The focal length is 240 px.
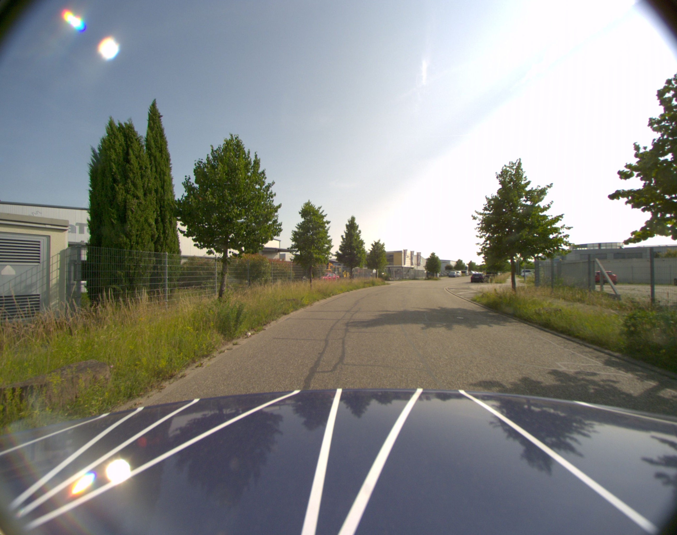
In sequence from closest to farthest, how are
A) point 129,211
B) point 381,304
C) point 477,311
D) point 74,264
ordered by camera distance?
point 74,264
point 129,211
point 477,311
point 381,304

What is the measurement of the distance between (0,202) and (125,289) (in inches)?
1111

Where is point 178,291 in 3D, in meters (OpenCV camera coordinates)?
(-5.91, 0.80, 8.71)

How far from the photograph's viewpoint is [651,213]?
4124 mm

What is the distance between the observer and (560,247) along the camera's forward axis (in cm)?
835

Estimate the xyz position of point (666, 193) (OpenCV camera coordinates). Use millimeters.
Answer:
(5214, -1213, 3790)

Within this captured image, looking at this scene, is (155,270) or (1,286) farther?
(155,270)

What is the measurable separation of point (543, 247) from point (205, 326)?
10.9 meters

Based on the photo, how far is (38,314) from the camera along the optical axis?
20.0ft

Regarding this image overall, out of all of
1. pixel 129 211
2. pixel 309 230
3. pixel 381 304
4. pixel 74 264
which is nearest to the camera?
pixel 74 264

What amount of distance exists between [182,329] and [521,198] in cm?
1179

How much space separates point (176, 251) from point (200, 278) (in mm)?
12181

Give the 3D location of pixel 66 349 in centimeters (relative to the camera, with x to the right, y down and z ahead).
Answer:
(-422, 122, 368)

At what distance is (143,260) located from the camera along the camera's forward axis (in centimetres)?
776

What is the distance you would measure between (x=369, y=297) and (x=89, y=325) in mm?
12070

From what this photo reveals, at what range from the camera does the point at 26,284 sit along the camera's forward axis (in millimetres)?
6104

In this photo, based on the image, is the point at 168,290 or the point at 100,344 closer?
the point at 100,344

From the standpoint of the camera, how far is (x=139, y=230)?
768 cm

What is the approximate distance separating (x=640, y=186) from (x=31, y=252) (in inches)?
538

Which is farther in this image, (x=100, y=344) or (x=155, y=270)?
(x=155, y=270)

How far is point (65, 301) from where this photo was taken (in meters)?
6.28

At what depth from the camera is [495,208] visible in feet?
30.5

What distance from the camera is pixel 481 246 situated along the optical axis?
9.88 m
